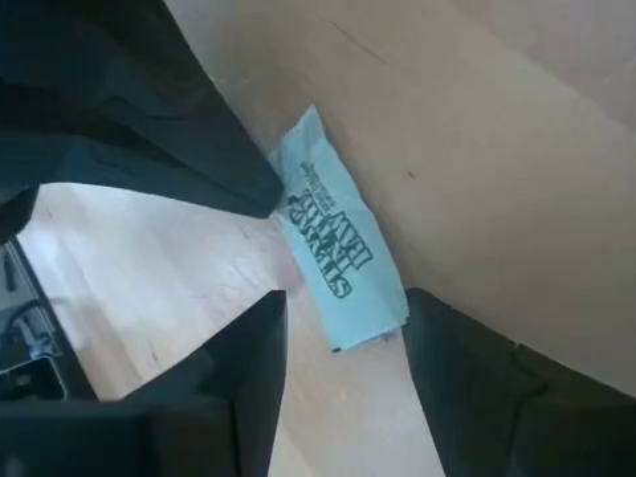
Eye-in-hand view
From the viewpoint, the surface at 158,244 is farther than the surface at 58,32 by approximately nine centimetres.
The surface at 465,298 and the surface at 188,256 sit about eleven centimetres from each other.
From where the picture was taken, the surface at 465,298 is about nine centimetres away.
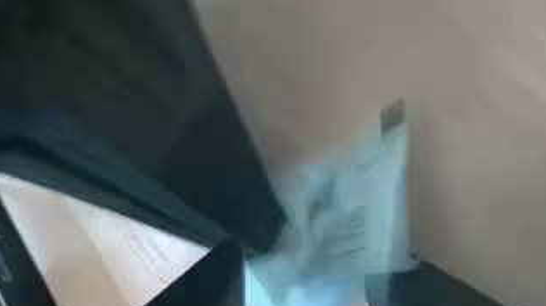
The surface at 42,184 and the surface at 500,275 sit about eight centimetres from each other.
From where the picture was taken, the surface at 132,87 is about ten centimetres away.
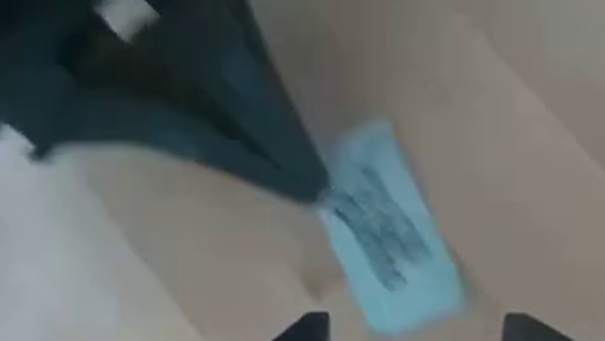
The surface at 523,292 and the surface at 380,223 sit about five centimetres from each other.
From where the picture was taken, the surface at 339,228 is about nineteen centimetres away.
